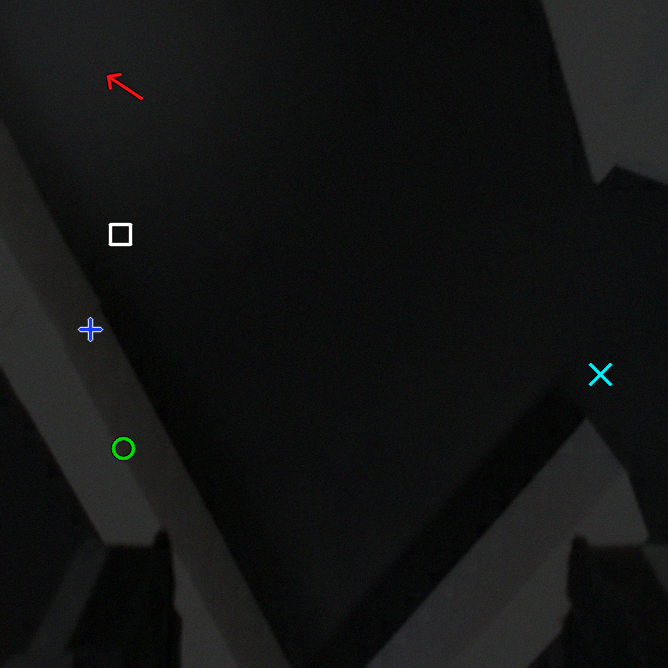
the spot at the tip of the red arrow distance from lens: 18.2 centimetres
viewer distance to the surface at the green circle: 17.7 centimetres
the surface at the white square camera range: 19.2 centimetres
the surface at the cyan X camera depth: 21.0 centimetres
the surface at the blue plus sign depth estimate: 18.5 centimetres
